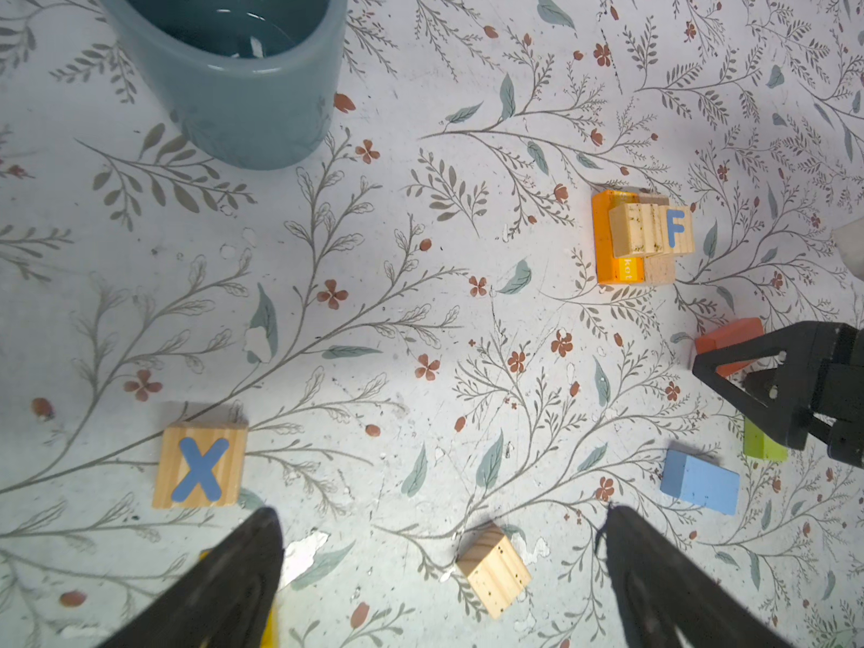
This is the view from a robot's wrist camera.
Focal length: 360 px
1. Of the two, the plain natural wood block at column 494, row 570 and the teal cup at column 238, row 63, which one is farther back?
plain natural wood block
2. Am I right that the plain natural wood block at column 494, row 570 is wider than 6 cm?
Nope
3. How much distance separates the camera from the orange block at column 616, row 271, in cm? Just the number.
24.4
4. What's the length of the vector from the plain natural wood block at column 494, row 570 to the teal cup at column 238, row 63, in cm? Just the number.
23.4
